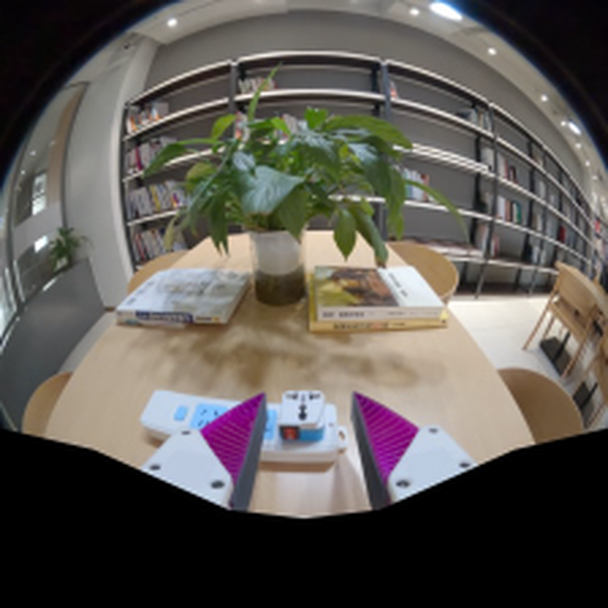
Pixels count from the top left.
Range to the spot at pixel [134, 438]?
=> 7 inches
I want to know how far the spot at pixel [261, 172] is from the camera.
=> 9 inches
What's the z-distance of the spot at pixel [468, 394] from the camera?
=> 9 inches
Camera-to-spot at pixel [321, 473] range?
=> 7 inches
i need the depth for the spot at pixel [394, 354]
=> 12 inches
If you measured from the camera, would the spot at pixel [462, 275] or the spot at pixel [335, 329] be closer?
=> The spot at pixel [335, 329]
